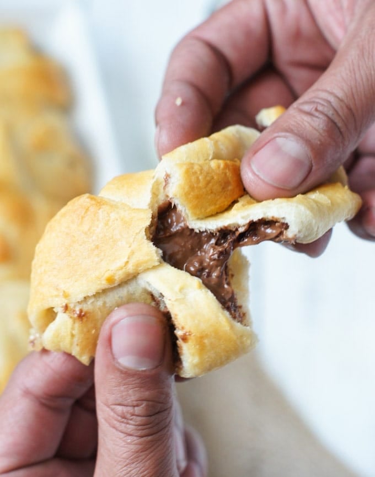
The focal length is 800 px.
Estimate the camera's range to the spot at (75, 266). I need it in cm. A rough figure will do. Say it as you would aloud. twenty-four centimetres
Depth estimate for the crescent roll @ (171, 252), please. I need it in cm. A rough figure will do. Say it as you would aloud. twenty-four centimetres
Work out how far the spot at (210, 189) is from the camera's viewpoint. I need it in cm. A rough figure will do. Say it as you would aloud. twenty-four centimetres
